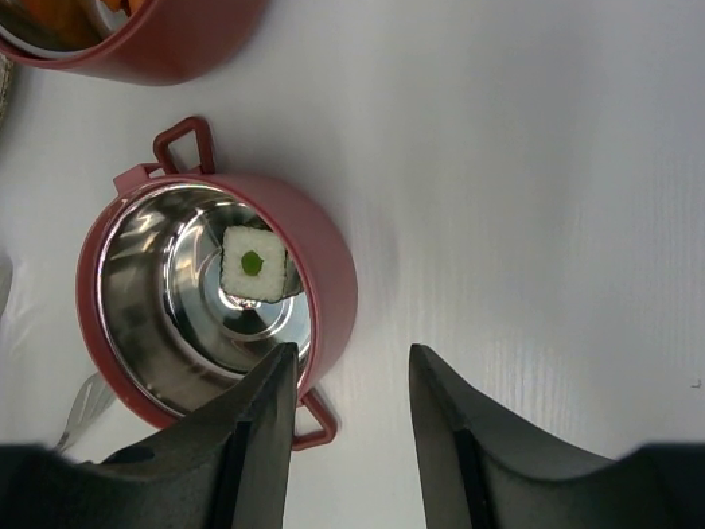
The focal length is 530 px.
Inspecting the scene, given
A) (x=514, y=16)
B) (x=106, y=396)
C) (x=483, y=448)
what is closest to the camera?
(x=483, y=448)

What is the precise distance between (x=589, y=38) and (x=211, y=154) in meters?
0.215

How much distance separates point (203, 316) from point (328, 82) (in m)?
0.165

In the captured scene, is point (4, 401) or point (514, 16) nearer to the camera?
point (514, 16)

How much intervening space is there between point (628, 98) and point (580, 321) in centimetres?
11.3

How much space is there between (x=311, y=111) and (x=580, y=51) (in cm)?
14.2

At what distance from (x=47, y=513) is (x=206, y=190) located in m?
0.258

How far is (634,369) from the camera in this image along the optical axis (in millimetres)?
273

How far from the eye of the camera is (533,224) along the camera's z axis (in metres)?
0.277

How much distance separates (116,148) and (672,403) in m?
0.363

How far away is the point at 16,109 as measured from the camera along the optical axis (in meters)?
0.366

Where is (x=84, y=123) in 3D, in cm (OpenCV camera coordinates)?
(-17.7, -9.3, 35.1)

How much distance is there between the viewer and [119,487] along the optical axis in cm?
4.3

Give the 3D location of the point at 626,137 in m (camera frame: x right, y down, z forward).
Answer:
(0.134, -0.062, 0.257)

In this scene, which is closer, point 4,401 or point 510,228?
point 510,228

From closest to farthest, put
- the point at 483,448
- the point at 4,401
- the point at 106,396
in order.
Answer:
the point at 483,448
the point at 106,396
the point at 4,401

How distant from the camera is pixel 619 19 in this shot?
250 millimetres

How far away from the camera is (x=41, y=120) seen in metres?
0.362

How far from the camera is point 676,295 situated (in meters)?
0.261

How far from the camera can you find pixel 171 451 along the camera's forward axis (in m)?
0.074

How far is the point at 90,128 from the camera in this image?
13.81 inches

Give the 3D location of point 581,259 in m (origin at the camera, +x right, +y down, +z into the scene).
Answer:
(0.119, -0.003, 0.272)
